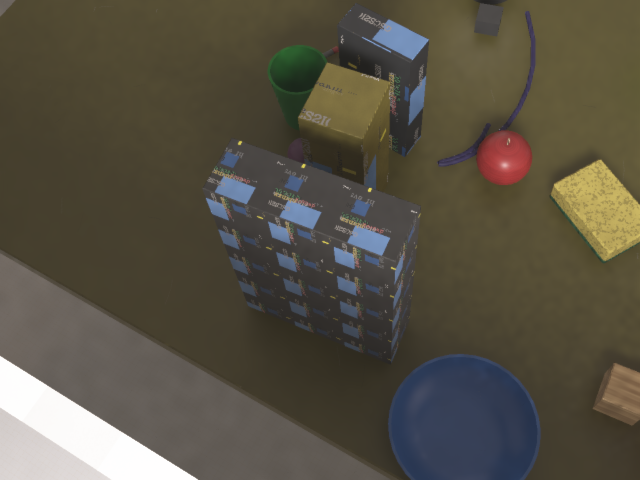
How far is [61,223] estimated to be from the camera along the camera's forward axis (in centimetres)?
98.1

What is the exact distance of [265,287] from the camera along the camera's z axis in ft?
2.73

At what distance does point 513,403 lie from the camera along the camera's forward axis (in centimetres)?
83.5

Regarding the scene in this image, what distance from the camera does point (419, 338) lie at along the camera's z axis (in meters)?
0.89

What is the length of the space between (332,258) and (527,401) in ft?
0.92

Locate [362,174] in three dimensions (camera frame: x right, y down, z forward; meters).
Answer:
(0.043, -0.067, 0.831)

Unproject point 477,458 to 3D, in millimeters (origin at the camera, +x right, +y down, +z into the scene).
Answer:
(160, 222, 826)

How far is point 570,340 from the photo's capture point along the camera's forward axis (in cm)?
87.8

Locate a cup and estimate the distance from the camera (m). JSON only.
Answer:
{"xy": [295, 77], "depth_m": 1.001}

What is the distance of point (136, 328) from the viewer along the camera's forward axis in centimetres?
92.0

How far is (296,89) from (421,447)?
461 millimetres

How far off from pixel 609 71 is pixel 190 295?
0.59 m

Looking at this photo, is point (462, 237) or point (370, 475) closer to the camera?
point (462, 237)

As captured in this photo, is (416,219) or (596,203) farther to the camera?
(596,203)

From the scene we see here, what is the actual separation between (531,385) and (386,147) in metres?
0.30

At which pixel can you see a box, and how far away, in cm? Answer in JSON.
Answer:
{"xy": [391, 62], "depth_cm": 84.6}

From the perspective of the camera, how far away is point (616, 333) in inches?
34.56

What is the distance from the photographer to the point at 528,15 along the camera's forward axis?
1.07m

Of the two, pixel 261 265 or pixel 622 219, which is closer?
pixel 261 265
